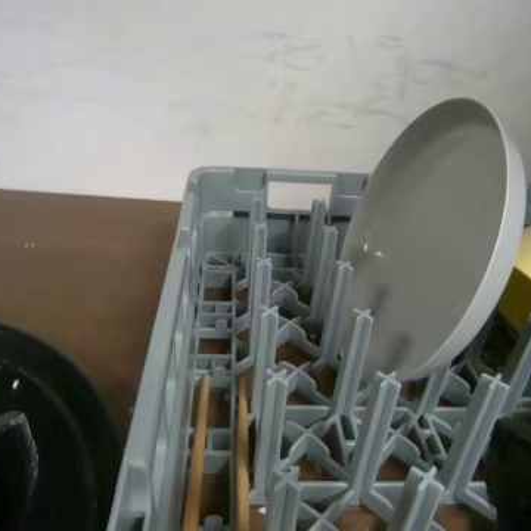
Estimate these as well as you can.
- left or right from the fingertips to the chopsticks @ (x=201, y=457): Left.
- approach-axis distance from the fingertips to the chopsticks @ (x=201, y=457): 12.8 centimetres.
